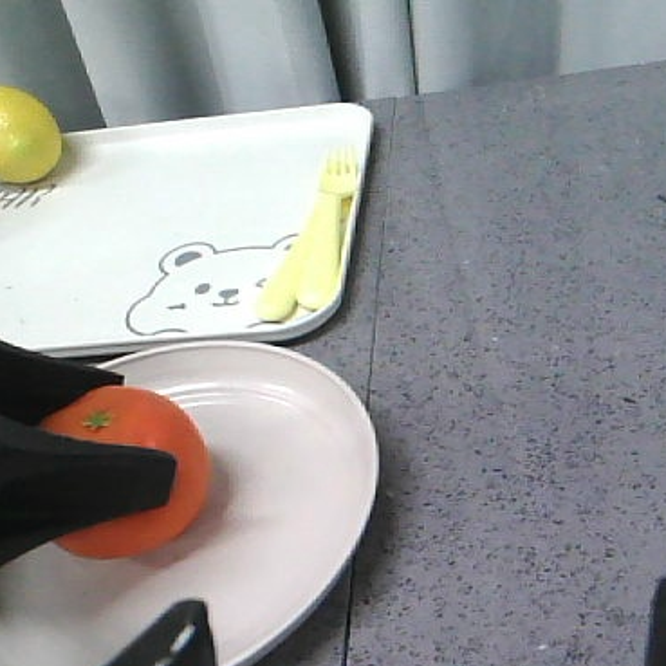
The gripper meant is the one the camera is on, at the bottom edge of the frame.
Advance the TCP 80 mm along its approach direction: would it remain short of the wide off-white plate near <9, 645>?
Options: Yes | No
Yes
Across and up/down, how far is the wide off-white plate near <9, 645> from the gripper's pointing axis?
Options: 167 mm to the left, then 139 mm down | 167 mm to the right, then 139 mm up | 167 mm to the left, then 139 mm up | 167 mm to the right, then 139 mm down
167 mm to the left, then 139 mm down
